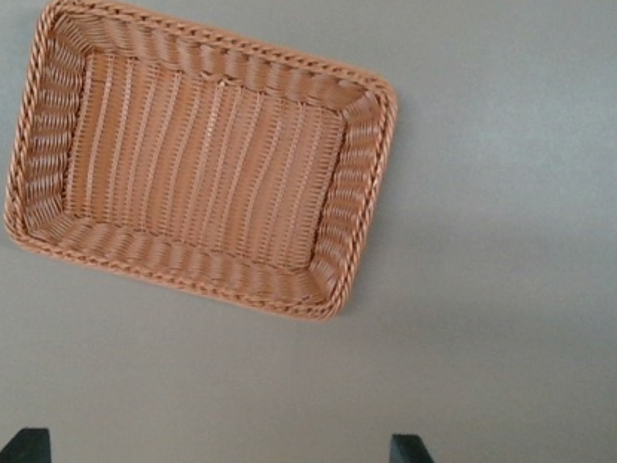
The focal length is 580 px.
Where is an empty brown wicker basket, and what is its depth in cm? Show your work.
Location: (201, 283)
Endpoints: (21, 113), (374, 204)
Span in the image = sqrt((374 - 21)^2 + (204 - 113)^2) = 365 px
Actual span ≈ 34.5 cm
Depth = focal length * actual span / span in the image = 580 * 34.5 / 365 = 54.8 cm
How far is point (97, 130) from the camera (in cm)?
59.6
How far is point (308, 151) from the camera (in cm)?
60.6
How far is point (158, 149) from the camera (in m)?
0.601
